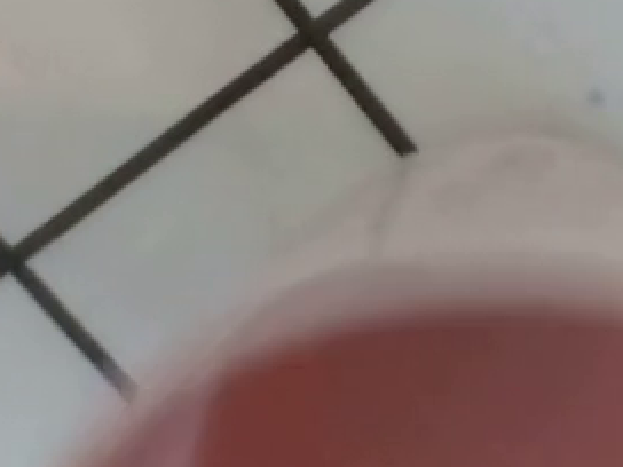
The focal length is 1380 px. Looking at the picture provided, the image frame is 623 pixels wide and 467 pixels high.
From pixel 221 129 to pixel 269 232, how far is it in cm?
1.7

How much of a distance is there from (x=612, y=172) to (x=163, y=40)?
0.216 ft

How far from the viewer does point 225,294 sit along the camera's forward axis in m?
0.205

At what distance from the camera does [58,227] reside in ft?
0.669

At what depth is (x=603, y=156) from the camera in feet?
0.639

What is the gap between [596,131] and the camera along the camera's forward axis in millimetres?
195

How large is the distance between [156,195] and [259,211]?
0.59 inches

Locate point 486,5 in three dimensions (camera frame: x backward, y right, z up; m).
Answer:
(-0.190, 0.024, 0.032)

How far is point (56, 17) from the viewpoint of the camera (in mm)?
194

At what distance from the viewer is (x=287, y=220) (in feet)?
0.662

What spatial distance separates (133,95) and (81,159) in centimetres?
1.2

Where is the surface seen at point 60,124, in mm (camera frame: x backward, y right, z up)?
(-198, -36, 16)

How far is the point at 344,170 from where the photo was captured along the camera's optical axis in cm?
19.9

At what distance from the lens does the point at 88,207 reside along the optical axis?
20.2 cm

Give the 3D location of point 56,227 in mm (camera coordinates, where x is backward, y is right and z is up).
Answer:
(-204, -37, 1)

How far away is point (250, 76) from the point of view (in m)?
0.195

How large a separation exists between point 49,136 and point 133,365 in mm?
37
